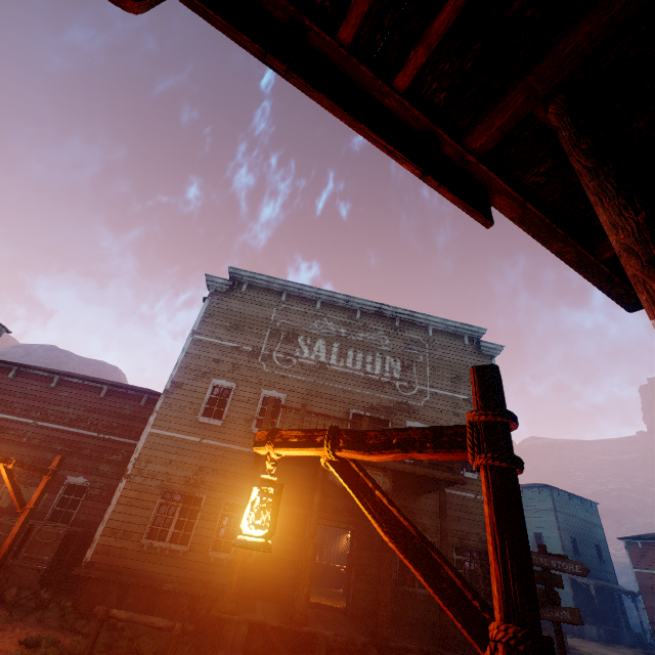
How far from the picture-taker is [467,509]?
39.7 feet

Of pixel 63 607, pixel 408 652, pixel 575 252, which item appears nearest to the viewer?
pixel 575 252

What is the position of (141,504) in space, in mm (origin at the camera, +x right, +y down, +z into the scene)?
(-5876, 5584, 10359)

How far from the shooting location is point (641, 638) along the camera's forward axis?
1051 inches

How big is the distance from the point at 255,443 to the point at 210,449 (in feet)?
34.4

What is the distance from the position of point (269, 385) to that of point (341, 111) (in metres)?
12.4

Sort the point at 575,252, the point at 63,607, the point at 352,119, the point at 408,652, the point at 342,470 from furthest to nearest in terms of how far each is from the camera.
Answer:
the point at 63,607, the point at 408,652, the point at 575,252, the point at 342,470, the point at 352,119

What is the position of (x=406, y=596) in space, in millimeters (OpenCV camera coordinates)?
(2507, 8492, 10352)

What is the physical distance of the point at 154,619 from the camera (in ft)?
20.7

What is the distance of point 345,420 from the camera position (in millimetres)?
9828

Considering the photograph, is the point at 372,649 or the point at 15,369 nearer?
the point at 372,649

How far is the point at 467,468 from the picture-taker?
52.7ft

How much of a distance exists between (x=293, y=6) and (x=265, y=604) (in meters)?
12.0

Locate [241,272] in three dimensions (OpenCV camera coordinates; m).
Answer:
(-4.14, -2.62, 15.69)

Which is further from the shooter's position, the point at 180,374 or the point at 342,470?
the point at 180,374

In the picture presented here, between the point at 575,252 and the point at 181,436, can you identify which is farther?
the point at 181,436

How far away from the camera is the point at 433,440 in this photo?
68.7 inches

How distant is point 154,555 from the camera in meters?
9.75

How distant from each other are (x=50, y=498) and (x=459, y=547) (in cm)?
1506

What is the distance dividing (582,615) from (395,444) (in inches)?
1576

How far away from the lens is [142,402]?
14.7m

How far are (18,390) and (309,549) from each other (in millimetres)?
14387

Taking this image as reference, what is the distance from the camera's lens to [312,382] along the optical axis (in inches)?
539
